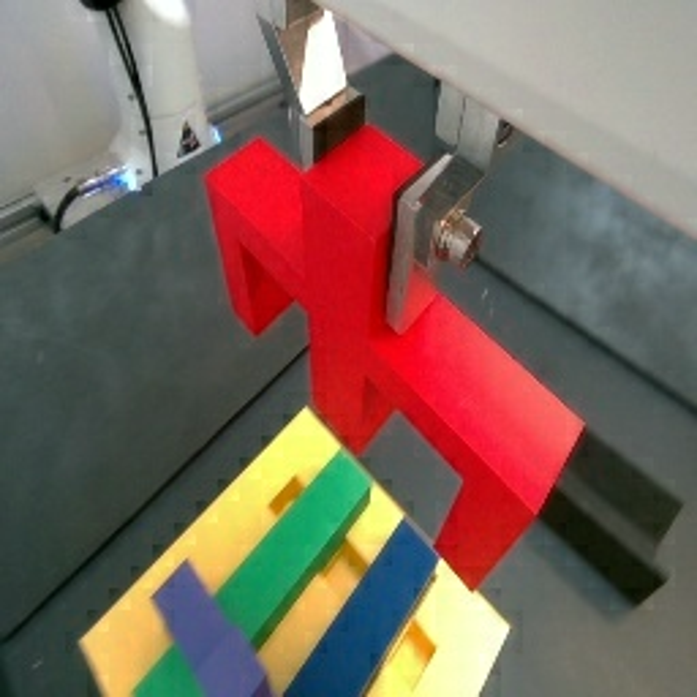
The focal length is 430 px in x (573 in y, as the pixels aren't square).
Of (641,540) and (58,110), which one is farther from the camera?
(58,110)

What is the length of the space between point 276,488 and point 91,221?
0.26 meters

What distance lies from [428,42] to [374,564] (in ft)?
0.97

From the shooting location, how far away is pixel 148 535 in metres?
0.41

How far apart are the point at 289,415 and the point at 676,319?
0.48 metres

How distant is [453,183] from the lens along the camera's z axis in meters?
0.11

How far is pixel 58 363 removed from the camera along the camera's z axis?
1.255 ft

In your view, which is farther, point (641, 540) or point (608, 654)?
point (641, 540)

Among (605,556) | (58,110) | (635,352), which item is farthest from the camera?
(58,110)

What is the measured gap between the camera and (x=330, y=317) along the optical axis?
15.2 centimetres

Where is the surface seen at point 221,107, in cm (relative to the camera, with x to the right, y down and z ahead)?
(-21.8, -33.7, 78.1)

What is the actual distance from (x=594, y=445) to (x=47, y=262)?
1.808 ft

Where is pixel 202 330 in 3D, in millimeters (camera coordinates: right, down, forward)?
(-149, -17, 462)

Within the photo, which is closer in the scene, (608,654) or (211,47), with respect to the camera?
(608,654)

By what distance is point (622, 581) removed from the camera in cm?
39.1

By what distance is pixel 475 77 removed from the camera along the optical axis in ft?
0.23

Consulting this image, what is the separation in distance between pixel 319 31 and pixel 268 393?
16.11 inches

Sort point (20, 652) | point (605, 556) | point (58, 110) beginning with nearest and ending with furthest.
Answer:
point (20, 652), point (605, 556), point (58, 110)

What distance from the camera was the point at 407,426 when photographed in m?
0.49

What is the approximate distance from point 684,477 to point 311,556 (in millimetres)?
427

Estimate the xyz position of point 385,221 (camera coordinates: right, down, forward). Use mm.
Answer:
(13, -27, 120)

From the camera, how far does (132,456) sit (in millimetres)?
416

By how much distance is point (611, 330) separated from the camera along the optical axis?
55.7 centimetres
